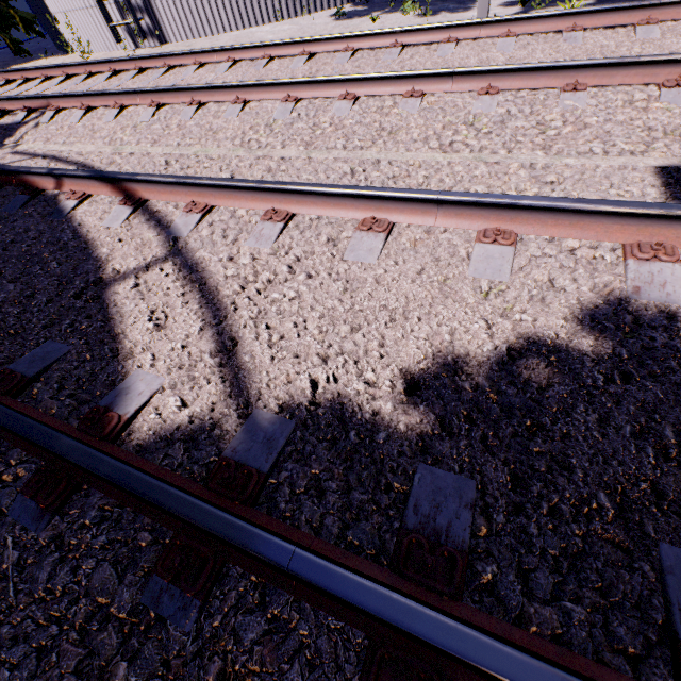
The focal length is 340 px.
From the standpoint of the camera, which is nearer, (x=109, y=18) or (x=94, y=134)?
(x=94, y=134)

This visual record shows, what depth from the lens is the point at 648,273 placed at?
1.74 metres

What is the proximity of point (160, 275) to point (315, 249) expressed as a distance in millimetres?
1134

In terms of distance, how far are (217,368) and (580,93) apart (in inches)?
159

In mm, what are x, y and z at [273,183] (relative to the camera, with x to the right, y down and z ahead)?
(-500, -1180, 2561)

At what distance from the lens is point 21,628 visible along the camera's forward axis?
122cm

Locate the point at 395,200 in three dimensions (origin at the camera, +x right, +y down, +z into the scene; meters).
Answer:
(0.37, -0.93, 2.27)

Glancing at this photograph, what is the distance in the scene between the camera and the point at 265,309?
2055 millimetres

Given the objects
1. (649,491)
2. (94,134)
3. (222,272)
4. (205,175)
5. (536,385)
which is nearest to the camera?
(649,491)

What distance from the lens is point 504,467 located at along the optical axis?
4.28 ft

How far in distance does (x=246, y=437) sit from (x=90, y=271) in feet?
6.82

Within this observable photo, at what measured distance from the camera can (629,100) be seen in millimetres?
3057

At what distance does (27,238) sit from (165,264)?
171 centimetres

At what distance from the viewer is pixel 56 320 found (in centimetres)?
228

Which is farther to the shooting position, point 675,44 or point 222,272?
point 675,44

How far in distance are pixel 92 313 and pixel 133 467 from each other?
147 cm

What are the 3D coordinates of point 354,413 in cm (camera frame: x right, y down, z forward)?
(6, 33, 154)

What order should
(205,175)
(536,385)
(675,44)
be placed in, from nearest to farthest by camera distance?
(536,385)
(205,175)
(675,44)

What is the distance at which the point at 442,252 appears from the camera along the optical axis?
212 centimetres

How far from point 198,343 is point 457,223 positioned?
1.76m

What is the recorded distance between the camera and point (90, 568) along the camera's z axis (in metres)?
1.28

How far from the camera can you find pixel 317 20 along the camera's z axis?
338 inches

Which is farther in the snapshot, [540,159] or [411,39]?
[411,39]
